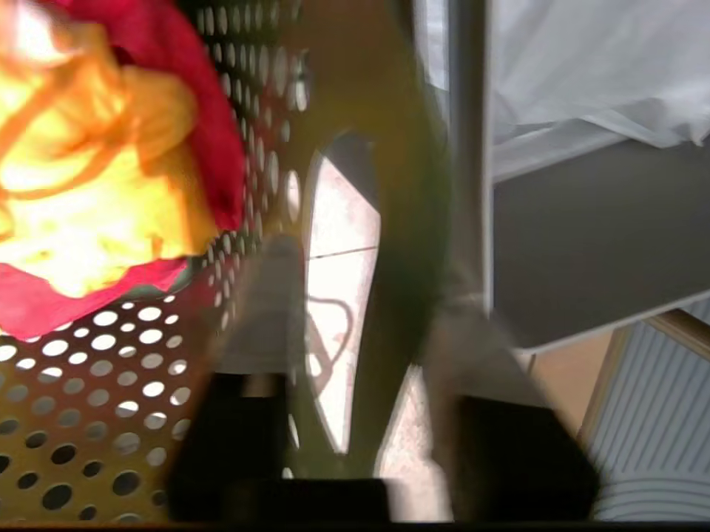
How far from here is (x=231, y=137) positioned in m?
0.30

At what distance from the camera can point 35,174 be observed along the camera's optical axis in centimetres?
24.2

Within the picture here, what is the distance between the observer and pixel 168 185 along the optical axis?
27.8cm

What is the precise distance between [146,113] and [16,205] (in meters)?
0.09

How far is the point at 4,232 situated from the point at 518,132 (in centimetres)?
34.9

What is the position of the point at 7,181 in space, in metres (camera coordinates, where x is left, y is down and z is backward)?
(0.188, -0.046, -0.241)

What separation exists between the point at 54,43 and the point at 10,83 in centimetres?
3.0

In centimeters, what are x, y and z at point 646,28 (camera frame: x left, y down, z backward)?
(-18.5, -15.2, -32.1)

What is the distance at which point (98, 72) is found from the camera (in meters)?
0.24

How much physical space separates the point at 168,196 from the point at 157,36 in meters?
0.10

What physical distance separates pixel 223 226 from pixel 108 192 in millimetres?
83

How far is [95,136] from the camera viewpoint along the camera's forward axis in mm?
248

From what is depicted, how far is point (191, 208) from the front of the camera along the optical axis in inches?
11.76

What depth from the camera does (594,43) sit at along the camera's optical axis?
1.075ft

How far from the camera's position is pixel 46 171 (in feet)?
0.80

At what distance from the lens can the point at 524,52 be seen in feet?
1.09

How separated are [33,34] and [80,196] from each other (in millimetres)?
83

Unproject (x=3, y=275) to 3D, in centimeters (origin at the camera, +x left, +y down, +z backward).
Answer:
(24.0, 0.7, -30.2)
